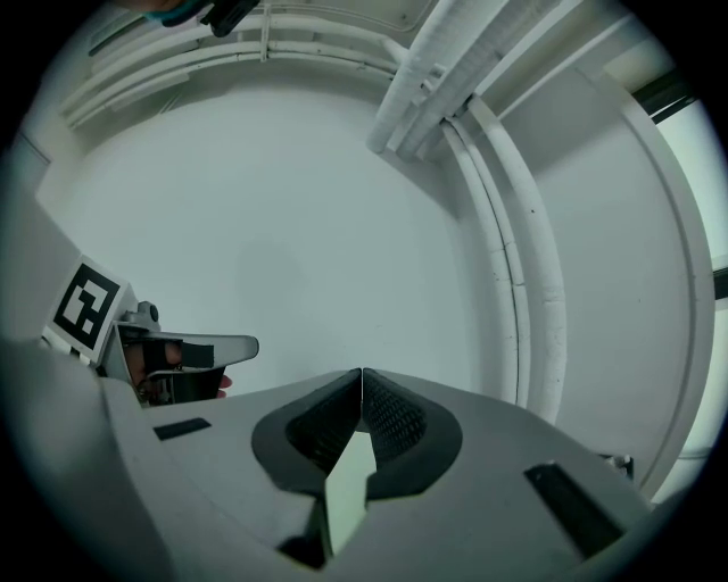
How far into the scene is the spot at pixel (382, 257), counting from the camera in cm? 73.9 cm.
depth from camera for the spot at pixel (378, 351)
In cm, please. 67.2 cm.
Between the spot at pixel (510, 271) and the spot at pixel (415, 184), what's the distance in cm? 68.0 cm.
Where along the depth axis is the spot at pixel (400, 235), counting from the camera in cm? 78.6 cm.
